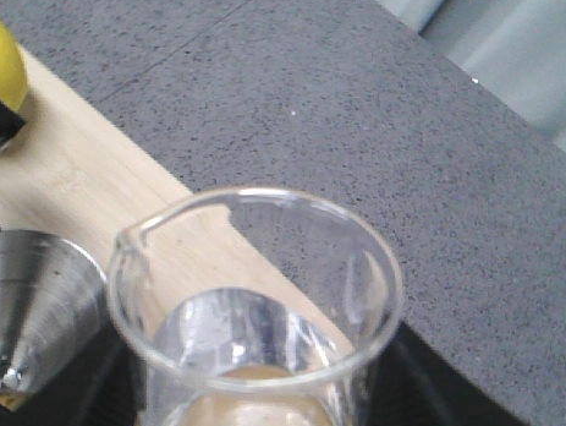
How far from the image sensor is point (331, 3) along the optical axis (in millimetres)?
519

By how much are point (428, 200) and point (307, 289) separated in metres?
0.33

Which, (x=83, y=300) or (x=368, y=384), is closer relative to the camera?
(x=368, y=384)

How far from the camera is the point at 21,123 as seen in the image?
228mm

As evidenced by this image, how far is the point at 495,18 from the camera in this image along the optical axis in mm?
518

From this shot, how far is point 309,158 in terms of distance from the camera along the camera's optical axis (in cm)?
41.6

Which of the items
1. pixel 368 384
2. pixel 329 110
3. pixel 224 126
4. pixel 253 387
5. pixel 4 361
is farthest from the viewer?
pixel 329 110

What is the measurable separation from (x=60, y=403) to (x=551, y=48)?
0.52 meters

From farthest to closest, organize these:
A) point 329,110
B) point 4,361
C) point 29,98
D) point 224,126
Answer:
point 329,110 → point 224,126 → point 29,98 → point 4,361

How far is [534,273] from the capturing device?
453 millimetres

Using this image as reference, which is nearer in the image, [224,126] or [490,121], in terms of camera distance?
[224,126]

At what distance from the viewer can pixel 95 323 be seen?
0.17 metres

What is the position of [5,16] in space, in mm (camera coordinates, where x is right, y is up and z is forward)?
(-172, 122, 364)

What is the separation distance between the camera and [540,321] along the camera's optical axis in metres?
0.43

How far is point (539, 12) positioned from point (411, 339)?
1.509 feet

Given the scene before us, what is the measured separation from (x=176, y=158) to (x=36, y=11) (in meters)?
0.13

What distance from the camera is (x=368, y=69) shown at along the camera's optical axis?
49.4 centimetres

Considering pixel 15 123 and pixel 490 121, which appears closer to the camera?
pixel 15 123

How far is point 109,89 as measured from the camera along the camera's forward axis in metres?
0.37

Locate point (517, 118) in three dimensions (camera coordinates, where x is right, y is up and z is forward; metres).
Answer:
(0.210, 0.085, 0.547)

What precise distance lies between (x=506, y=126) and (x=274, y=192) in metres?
0.47

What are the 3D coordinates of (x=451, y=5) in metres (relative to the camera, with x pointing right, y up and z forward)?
(0.150, 0.184, 0.538)

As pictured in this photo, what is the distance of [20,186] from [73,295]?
142 mm
